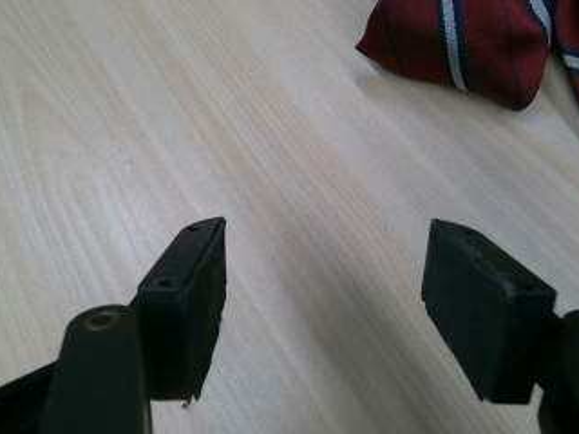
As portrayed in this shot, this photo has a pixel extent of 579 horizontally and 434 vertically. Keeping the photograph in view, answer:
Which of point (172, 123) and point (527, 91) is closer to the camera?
point (527, 91)

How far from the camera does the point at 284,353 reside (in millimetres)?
139

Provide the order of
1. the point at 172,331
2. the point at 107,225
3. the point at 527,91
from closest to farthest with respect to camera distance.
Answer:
the point at 172,331
the point at 527,91
the point at 107,225

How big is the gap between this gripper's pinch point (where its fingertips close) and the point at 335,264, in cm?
3.3

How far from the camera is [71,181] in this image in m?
0.165

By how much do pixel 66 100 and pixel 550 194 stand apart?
0.659ft

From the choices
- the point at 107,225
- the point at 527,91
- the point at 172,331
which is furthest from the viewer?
the point at 107,225

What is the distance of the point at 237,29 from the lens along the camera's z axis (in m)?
0.171

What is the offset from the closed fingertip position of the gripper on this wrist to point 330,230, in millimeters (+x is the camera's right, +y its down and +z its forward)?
(7, -4, 34)

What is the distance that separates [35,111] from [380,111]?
0.152m

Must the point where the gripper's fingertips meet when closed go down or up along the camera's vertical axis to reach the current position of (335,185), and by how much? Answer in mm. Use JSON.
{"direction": "up", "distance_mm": 21}

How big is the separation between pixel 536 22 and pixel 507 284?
0.366 feet

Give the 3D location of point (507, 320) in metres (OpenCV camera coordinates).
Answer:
(0.039, 0.018, 0.069)

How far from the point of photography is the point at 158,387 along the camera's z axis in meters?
0.072

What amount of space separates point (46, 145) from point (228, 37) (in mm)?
93

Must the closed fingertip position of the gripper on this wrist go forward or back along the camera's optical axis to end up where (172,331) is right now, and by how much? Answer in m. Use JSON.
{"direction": "back", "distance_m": 0.044}

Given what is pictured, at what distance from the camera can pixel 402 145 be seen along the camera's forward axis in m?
0.150

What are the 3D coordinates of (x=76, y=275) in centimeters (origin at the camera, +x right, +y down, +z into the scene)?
(-8.5, 2.3, 15.5)

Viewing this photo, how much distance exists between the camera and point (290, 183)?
0.152 meters

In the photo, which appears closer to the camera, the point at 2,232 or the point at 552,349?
the point at 552,349

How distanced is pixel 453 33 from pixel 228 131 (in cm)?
8.8

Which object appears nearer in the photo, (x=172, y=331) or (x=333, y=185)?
(x=172, y=331)

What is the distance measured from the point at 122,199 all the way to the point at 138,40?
0.074 metres

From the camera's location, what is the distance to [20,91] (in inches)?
7.03

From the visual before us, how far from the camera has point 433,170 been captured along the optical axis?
0.146 meters

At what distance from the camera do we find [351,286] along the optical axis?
14.1 cm

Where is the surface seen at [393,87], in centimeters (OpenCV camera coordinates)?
(4.1, -5.1, 15.5)
